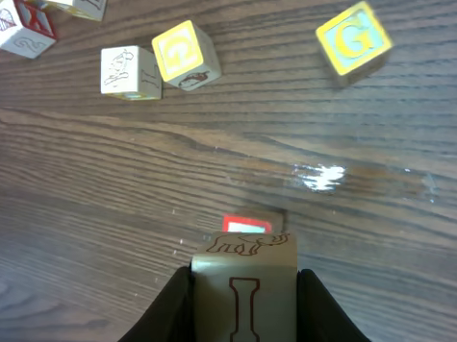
<question>Say how far the tool tip is from the pale cube seen at column 244, row 287. Report lengths in meters. Answer in JSON.</question>
<answer>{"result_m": 0.013}</answer>
<question>Does the plain cube seen at column 129, row 71 lie closer than 0.23 m to the tips of the claw? Answer in JSON.</question>
<answer>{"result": true}</answer>
